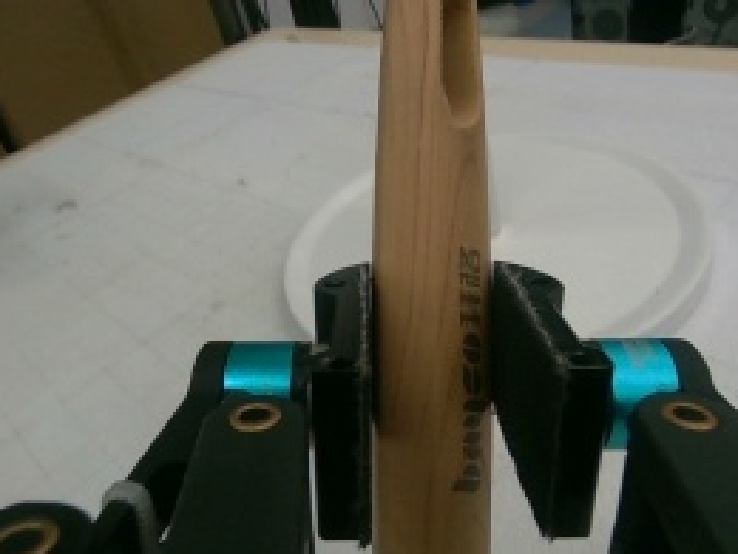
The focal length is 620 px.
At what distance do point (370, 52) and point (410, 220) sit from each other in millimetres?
577

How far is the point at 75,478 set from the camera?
25.6 cm

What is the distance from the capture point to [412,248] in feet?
0.30

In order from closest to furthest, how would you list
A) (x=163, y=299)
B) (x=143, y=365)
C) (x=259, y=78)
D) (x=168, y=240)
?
(x=143, y=365) < (x=163, y=299) < (x=168, y=240) < (x=259, y=78)

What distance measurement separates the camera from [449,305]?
9.1cm

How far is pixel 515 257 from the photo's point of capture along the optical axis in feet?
0.95

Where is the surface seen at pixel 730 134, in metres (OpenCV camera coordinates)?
(0.206, -0.081, 0.351)

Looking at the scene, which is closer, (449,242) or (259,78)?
(449,242)

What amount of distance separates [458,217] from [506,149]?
0.29 meters

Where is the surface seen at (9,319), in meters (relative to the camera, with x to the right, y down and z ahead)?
(-0.218, 0.026, 0.373)

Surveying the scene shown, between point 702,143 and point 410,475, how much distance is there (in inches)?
13.21

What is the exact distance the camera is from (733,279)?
0.26 meters

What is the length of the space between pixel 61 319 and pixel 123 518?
0.33 m

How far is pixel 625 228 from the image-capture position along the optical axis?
287 mm

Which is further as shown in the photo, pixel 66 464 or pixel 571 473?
pixel 66 464

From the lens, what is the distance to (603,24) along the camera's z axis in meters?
1.55

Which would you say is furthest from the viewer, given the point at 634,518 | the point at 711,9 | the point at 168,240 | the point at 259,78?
the point at 711,9

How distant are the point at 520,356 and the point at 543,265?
0.671 ft

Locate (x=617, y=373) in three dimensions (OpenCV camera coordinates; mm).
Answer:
(32, 12, 78)

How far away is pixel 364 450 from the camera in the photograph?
0.07 meters

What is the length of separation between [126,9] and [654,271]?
6.548 feet

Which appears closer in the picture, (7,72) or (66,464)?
(66,464)

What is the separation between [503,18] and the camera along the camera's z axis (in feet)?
9.03
